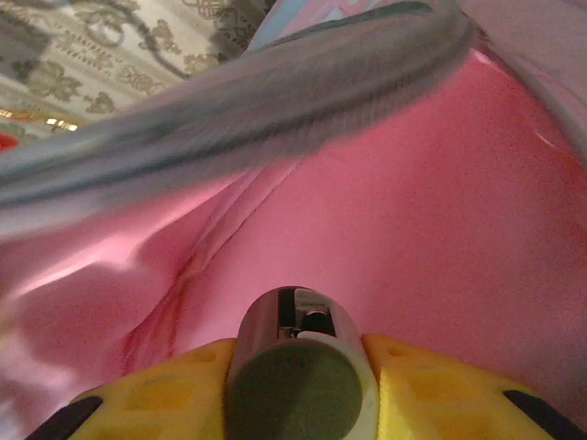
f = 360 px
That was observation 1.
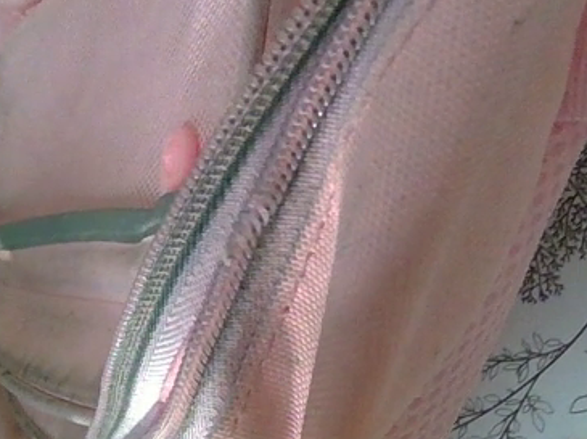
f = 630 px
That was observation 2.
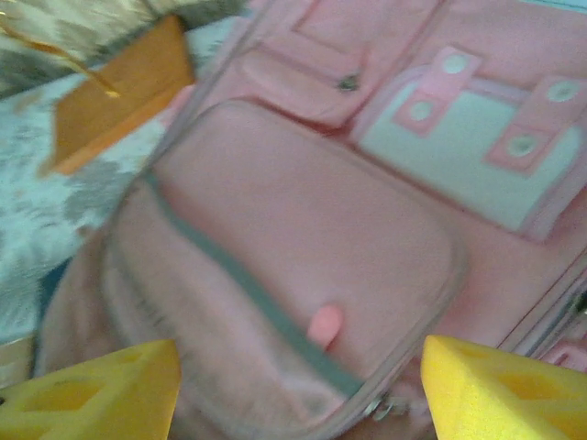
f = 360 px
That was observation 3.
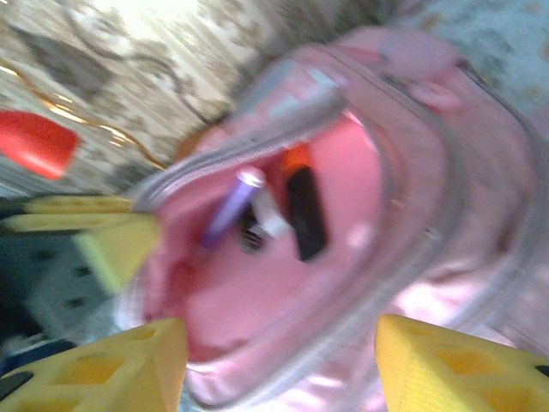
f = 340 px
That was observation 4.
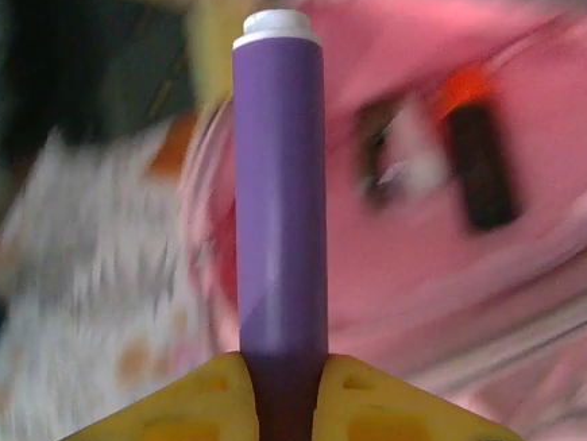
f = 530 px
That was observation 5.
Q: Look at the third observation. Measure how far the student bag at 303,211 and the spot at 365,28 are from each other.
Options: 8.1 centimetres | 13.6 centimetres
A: 13.6 centimetres
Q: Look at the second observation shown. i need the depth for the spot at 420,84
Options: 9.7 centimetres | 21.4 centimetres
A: 9.7 centimetres
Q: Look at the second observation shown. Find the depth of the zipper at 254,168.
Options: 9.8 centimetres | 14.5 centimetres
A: 9.8 centimetres
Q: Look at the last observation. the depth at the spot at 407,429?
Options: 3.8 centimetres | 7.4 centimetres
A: 7.4 centimetres
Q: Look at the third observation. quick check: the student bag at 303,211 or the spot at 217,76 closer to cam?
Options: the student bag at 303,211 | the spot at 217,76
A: the student bag at 303,211
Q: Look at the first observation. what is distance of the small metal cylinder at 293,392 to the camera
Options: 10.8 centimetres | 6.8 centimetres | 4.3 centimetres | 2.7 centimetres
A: 6.8 centimetres
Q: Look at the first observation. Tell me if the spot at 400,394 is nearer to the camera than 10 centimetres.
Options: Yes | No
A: Yes
